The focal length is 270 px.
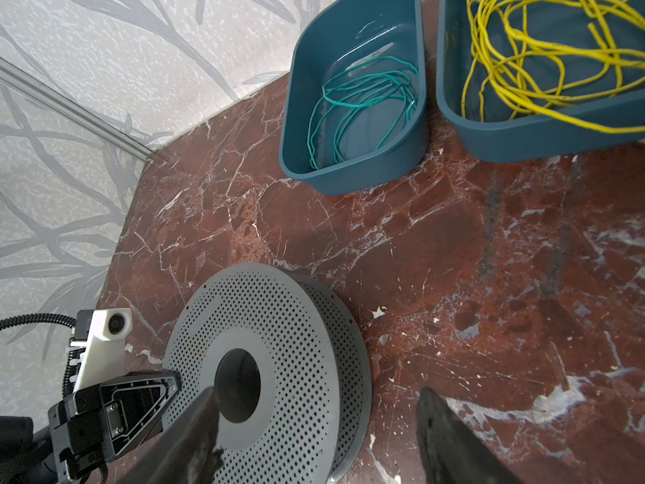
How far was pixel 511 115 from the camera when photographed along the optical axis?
248 millimetres

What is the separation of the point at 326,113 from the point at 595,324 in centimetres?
34.0

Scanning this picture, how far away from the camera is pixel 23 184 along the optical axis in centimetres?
59.2

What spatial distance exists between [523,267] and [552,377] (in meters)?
0.073

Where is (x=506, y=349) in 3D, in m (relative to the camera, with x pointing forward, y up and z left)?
(0.205, -0.074, -0.135)

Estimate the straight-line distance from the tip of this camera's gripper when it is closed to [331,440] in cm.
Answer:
11.3

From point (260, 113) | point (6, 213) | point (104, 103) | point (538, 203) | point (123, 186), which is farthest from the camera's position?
point (123, 186)

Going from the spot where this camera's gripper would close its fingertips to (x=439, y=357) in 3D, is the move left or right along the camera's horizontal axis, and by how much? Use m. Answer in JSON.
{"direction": "right", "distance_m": 0.099}

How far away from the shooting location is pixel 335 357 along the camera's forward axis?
7.71 inches

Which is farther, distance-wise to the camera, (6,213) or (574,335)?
(6,213)

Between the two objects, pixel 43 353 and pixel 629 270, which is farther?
pixel 43 353

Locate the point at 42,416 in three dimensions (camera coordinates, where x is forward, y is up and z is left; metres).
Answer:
(0.582, -0.364, 0.624)

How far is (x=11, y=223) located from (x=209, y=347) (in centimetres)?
65.7

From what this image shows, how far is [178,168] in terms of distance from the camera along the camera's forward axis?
618mm

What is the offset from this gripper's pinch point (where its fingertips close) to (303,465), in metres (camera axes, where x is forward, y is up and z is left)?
(0.093, -0.093, 0.009)

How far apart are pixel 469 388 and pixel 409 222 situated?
0.142 metres

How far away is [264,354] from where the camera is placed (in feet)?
0.742

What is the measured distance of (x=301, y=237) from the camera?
1.146 feet

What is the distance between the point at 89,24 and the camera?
48.6cm

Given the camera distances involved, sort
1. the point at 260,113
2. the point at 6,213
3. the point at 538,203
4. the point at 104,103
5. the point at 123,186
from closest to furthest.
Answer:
the point at 538,203 → the point at 260,113 → the point at 6,213 → the point at 104,103 → the point at 123,186

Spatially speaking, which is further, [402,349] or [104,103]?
[104,103]

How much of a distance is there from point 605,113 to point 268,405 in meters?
0.288

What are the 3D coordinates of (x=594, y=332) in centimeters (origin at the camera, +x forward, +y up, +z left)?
(18.4, -5.5, -17.8)

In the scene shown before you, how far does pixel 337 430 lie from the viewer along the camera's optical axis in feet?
0.592

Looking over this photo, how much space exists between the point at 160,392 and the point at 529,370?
32.0 cm

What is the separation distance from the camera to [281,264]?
35.1cm

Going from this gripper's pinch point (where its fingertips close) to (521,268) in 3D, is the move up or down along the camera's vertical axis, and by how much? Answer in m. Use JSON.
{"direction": "up", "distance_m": 0.032}
